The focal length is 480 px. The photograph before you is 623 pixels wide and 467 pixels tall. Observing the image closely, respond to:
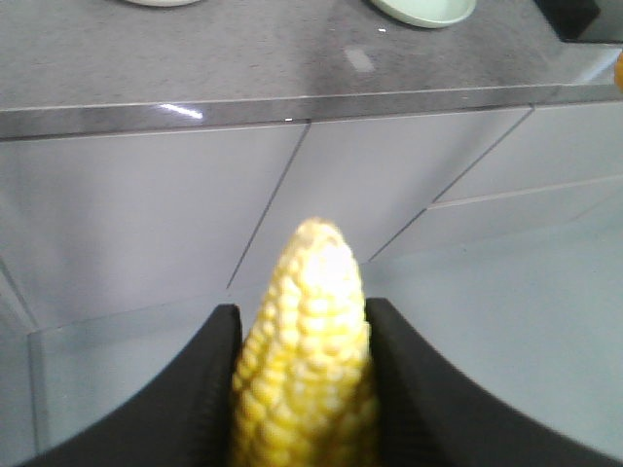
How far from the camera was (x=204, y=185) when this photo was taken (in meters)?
0.680

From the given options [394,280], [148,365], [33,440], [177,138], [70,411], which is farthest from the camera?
[394,280]

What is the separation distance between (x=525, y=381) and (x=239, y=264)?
1000 mm

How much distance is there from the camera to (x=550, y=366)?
1517 millimetres

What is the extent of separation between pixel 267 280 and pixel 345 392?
44.39 inches

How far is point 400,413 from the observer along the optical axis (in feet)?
0.232

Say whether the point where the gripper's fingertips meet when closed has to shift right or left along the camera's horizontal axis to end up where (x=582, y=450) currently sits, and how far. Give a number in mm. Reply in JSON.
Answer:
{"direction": "right", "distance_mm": 35}

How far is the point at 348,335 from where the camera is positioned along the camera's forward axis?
0.092 meters

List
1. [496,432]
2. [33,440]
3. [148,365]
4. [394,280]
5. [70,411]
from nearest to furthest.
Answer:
[496,432]
[33,440]
[70,411]
[148,365]
[394,280]

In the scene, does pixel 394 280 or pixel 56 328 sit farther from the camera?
pixel 394 280

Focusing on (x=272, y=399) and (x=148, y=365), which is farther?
(x=148, y=365)

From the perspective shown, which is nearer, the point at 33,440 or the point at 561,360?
the point at 33,440

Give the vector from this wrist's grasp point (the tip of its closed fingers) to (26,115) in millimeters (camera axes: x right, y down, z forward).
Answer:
(-256, -119, 333)

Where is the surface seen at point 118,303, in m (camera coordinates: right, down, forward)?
(-0.383, 0.195, 1.014)

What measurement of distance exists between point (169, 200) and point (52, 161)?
0.184m

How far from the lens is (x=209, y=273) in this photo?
1.020m

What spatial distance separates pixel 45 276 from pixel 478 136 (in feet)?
2.492

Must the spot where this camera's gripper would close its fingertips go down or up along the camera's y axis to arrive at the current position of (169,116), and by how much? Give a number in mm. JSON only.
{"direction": "up", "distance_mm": 131}

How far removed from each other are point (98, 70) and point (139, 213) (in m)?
0.256

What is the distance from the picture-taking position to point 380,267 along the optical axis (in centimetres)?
150.0

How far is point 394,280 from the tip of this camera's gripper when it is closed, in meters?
1.419

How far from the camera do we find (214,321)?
106 mm

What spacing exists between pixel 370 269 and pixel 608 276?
3.153 ft

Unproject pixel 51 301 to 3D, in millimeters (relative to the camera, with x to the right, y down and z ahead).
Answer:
(-460, 168, 893)

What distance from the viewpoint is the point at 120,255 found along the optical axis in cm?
80.8

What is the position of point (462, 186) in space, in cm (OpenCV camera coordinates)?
(33.9, -5.0, 101.4)

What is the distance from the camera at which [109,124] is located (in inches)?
19.67
